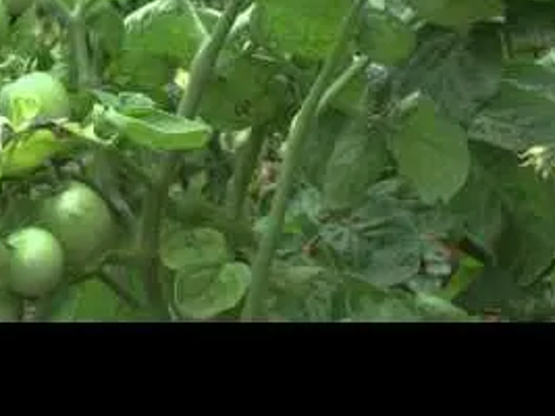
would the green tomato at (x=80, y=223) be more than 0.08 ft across yes
